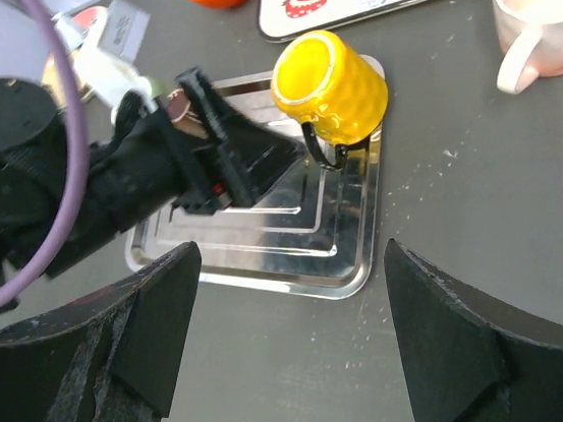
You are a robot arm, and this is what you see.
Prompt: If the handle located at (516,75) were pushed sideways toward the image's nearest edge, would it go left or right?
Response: Right

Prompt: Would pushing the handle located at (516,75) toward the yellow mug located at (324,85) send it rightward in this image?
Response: No

